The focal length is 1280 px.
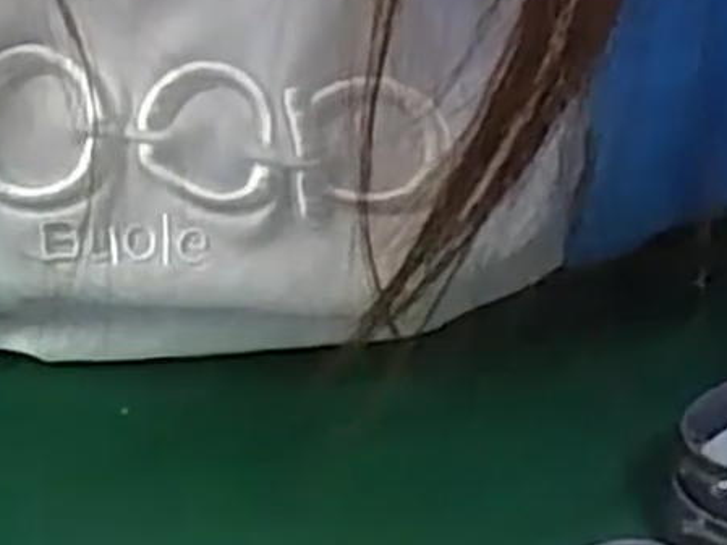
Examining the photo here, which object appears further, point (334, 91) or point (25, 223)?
point (25, 223)

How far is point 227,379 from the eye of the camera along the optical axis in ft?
0.892

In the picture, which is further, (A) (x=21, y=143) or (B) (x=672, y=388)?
(B) (x=672, y=388)

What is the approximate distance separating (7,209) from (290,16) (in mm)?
66

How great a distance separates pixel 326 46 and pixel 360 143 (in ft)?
0.060

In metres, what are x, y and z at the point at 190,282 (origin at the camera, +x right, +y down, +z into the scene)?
(-0.033, 0.002, 0.243)

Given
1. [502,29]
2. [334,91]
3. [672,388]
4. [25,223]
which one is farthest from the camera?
[672,388]

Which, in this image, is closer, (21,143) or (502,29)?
(502,29)

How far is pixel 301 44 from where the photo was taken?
20.8 cm

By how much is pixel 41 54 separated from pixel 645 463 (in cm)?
13.9

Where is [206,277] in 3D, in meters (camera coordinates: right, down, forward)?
(-0.029, 0.001, 0.242)

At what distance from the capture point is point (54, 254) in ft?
0.784

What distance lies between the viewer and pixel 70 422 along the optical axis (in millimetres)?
274

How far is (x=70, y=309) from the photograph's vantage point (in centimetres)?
25.1

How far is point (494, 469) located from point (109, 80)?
0.347ft

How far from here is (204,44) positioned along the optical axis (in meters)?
0.221

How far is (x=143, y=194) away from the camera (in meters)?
0.236

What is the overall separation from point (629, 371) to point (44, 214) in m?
0.121

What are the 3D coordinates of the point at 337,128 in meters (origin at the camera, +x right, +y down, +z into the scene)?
(-0.004, -0.024, 0.215)

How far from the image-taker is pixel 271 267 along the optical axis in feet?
0.786

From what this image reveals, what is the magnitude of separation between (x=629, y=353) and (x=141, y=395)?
103mm

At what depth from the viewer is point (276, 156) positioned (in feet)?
0.728

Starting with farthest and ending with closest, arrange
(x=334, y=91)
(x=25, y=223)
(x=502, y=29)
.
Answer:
(x=25, y=223)
(x=334, y=91)
(x=502, y=29)
